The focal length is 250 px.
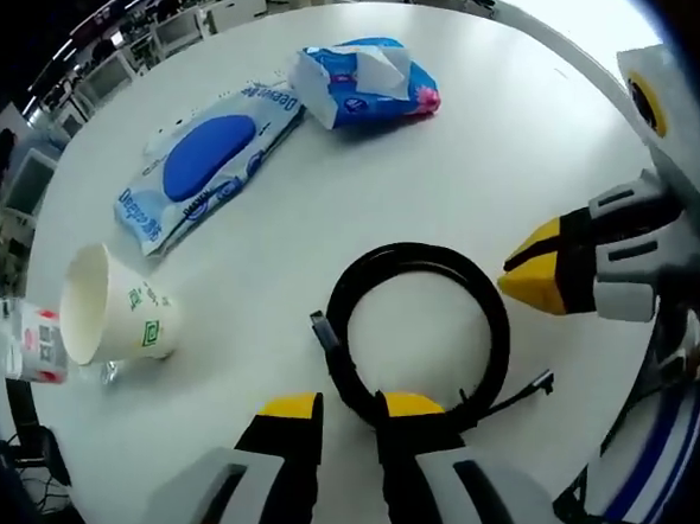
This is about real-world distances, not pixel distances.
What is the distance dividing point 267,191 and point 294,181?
0.86 inches

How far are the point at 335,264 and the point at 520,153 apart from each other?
0.23 metres

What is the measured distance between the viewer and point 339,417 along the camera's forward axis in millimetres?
128

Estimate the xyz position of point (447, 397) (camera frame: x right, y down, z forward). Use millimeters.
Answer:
(60, 83, 131)

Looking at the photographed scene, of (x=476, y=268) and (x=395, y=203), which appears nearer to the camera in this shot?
(x=476, y=268)

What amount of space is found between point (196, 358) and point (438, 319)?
162 mm

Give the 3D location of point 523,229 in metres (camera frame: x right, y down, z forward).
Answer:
(0.142, -0.029, 0.169)

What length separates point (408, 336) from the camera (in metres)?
0.14

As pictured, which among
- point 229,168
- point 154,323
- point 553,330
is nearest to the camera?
point 154,323

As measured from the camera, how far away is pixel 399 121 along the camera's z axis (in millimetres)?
204

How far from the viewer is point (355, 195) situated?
0.18 metres

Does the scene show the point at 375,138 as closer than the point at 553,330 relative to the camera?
No

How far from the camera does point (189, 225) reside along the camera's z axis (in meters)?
0.17

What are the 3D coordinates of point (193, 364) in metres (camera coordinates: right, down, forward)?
(-0.107, 0.068, 0.136)

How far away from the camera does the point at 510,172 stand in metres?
0.19

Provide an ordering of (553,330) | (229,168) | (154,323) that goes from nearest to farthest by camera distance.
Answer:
(154,323) < (553,330) < (229,168)

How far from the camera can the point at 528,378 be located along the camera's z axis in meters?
0.13

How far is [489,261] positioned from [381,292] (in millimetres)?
83

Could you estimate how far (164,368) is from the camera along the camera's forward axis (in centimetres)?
13.4

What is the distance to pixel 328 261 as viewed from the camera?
159mm

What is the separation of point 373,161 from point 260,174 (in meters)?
0.09

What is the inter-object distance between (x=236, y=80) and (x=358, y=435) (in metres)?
0.40

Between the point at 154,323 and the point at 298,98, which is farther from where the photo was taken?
the point at 298,98
